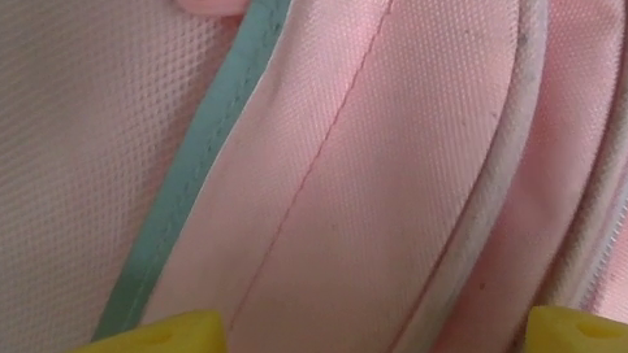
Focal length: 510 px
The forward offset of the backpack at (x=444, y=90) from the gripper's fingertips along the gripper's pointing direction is 17 mm.
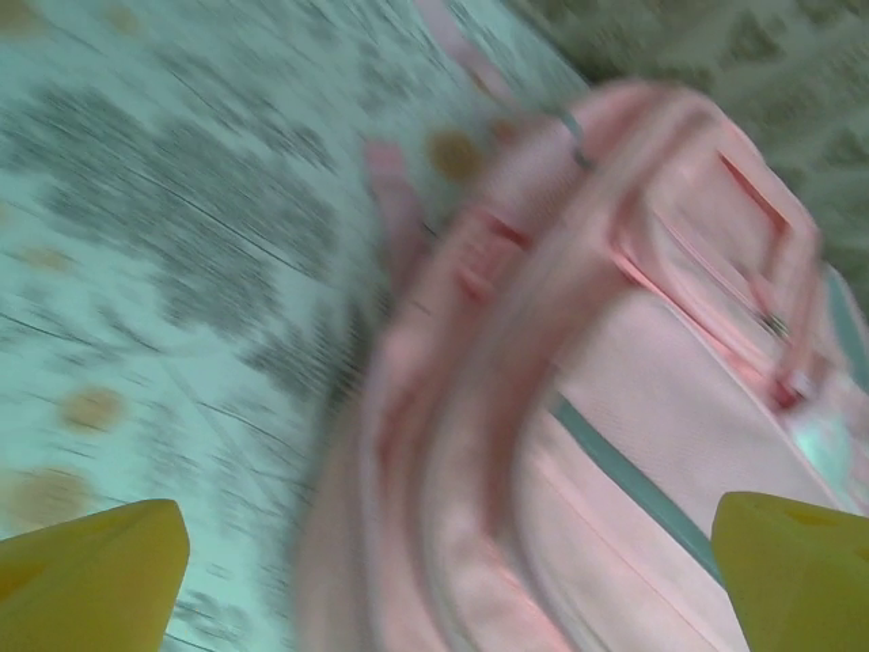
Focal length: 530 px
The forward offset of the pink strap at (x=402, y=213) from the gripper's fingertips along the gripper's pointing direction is 250 mm.
